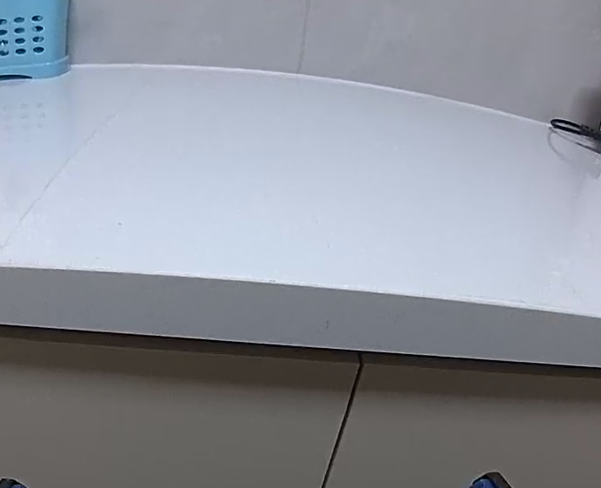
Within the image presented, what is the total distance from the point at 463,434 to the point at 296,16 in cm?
57.5

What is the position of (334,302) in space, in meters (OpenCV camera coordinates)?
(0.017, 0.028, 0.260)

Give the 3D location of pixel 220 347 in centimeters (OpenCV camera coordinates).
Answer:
(-4.4, 5.7, 29.1)

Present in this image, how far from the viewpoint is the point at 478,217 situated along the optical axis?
368 mm

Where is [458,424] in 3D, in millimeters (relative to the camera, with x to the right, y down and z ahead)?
(109, 118, 336)

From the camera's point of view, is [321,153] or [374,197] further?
[321,153]

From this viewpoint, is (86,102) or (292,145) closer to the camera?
(292,145)

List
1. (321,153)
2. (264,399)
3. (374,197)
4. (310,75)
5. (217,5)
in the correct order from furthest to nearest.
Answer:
(310,75), (217,5), (321,153), (374,197), (264,399)

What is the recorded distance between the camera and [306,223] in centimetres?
31.2

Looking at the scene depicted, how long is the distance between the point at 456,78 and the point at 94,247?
64.0cm

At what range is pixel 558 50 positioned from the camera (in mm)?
724

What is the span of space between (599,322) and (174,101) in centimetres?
43.5

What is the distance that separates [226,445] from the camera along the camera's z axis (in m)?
0.33

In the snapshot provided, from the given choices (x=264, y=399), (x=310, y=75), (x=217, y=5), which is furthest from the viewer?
(x=310, y=75)

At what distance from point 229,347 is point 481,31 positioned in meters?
0.64

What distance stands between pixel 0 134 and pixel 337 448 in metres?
0.38

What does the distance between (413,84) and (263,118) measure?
0.34m

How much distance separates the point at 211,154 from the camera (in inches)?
15.62

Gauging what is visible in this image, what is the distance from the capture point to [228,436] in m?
0.33

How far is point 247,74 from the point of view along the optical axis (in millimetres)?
690

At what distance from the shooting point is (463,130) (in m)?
0.60

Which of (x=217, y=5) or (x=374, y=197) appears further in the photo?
(x=217, y=5)

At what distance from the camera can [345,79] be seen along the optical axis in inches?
29.20
